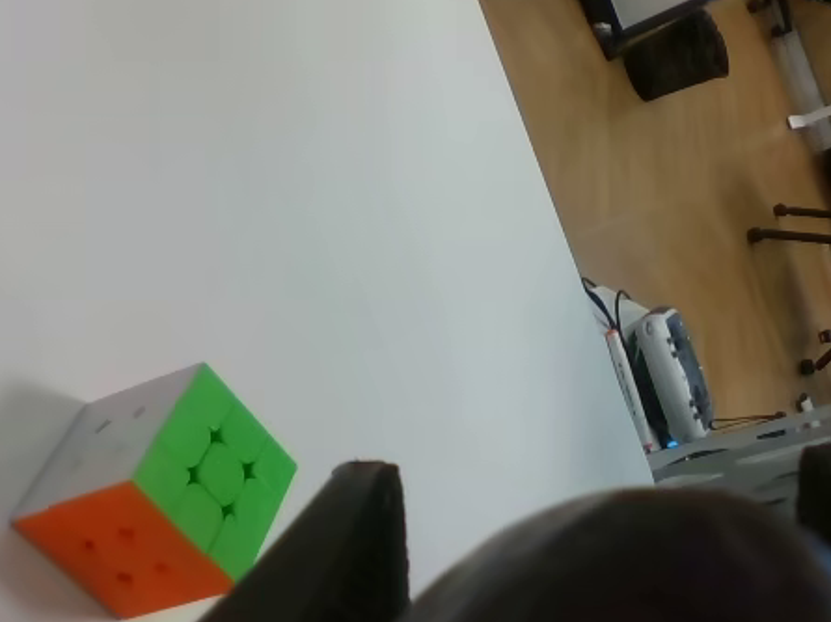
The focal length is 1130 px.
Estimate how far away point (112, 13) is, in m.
0.482
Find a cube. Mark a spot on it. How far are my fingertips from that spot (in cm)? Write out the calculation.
Where the fingertips would meet: at (602, 537), depth ≈ 12.0 cm
Cube: at (155, 503), depth ≈ 34.5 cm
Ahead = object depth - fingertip depth = 34.5 - 12.0 = 22.5 cm
Right of the fingertips ≈ -12.8 cm
Down from the fingertips ≈ 4.2 cm
Distance = √(ahead² + right² + down²) = √(22.5² + (-12.8)² + 4.2²) = 26.2 cm
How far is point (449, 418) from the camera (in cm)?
61.8
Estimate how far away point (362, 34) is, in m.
0.668
